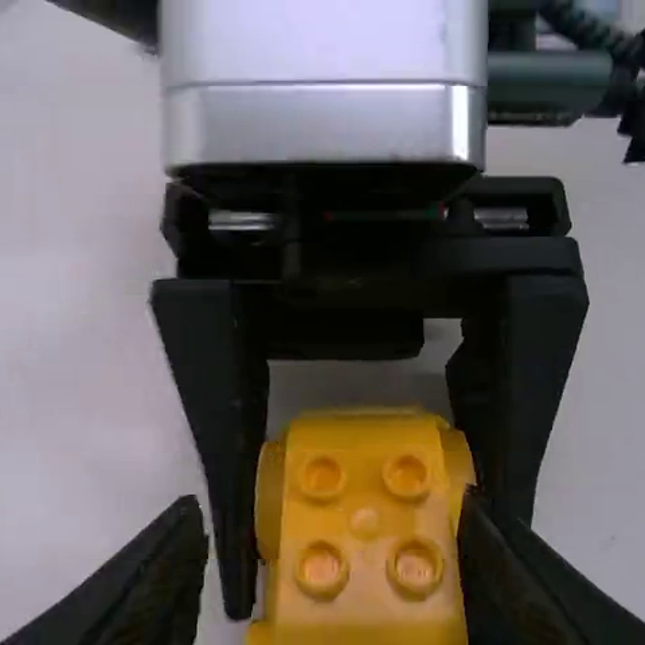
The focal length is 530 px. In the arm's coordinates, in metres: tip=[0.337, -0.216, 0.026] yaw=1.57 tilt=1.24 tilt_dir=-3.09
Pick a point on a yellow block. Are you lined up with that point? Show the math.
Yellow block: pixel (366, 516)
Spot straight below the gripper: (337, 540)
Offset right in the image: about 0.006 m
Offset up in the image: about 0.004 m
Image right, in the arm's axes = (cos(yaw), sin(yaw)) = (cos(1.57), sin(1.57)) = (0.001, 1.000)
Image up, in the arm's axes = (-sin(yaw), cos(yaw)) = (-1.000, 0.001)
Move = offset right * image right + offset up * image up = 0.006 * (0.001, 1.000) + 0.004 * (-1.000, 0.001) = (-0.004, 0.006) m
New position = tip + move = (0.337, -0.216) + (-0.004, 0.006) = (0.333, -0.210) m
Distance to move = sqrt((-0.004)^2 + 0.006^2) = 0.007 m
Lined up (within 0.02 m)? 0.007 < 0.02, so yes
